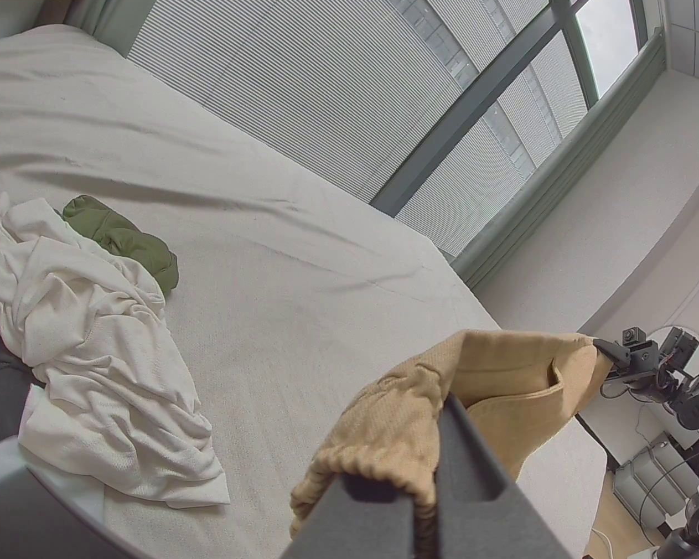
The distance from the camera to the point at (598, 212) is 1.5 m.
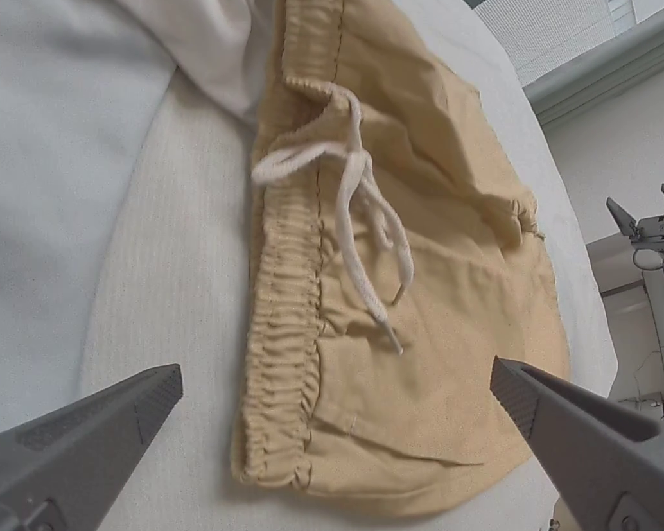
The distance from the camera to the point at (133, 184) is 0.1 m.
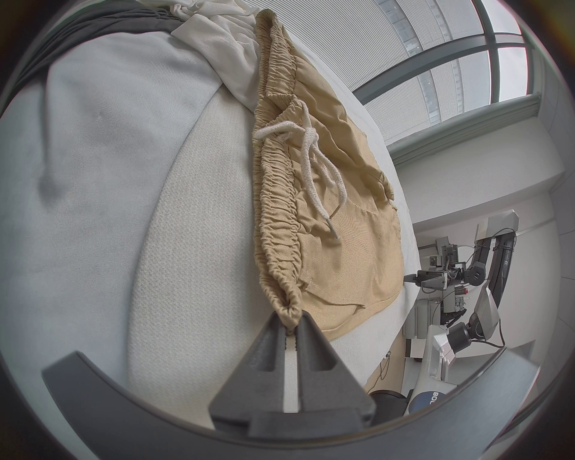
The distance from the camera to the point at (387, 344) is 0.2 m.
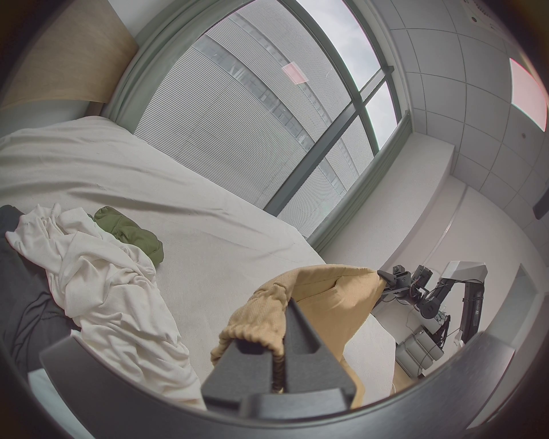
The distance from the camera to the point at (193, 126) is 0.9 m.
